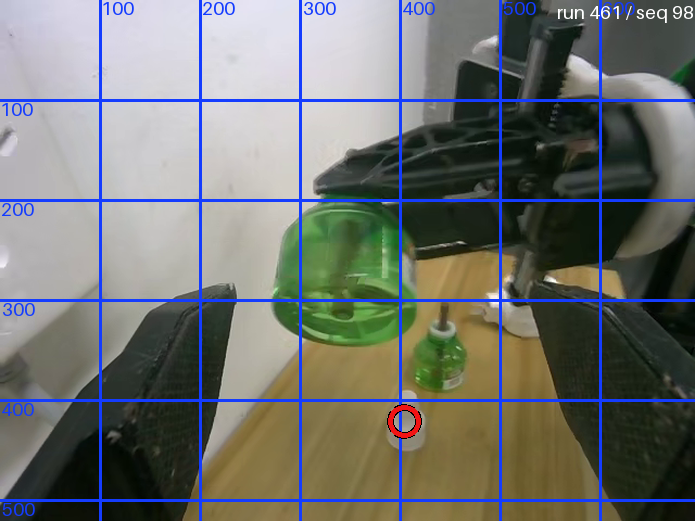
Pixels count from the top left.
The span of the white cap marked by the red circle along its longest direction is 41 millimetres.
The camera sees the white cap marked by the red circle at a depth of 285 millimetres.
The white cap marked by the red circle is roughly 25 millimetres across.
